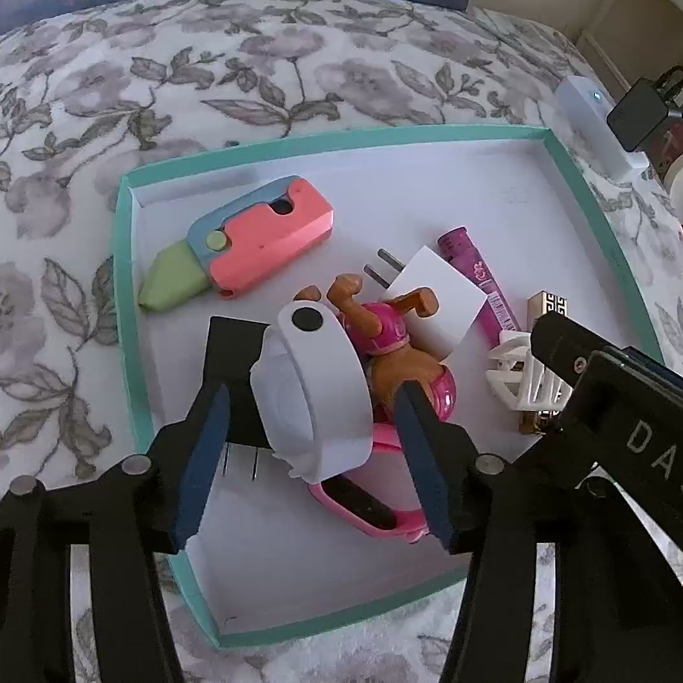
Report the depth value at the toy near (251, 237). About 18.4 centimetres.
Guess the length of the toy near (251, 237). About 10.3 centimetres.
